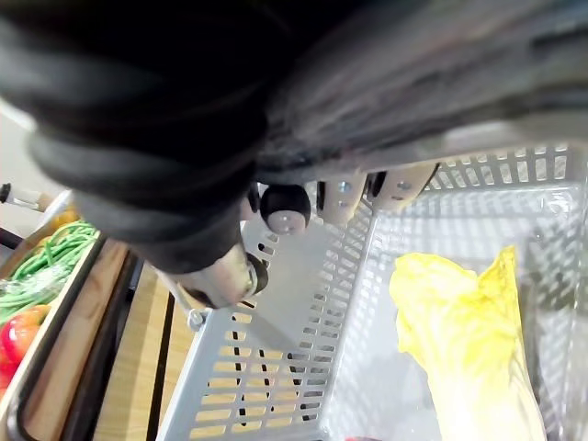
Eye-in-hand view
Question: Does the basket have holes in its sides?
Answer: Yes, it does.

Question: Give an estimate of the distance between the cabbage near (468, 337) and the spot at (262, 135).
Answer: about 20.9 cm

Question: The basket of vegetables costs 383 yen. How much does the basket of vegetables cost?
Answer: It costs 383 yen.

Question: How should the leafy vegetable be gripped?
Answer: Gently, around its thick pale base.

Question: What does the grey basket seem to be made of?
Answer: It seems to be made of plastic.

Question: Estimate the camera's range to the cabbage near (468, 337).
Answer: about 19.3 cm

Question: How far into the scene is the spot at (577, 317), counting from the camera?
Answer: about 19.5 cm

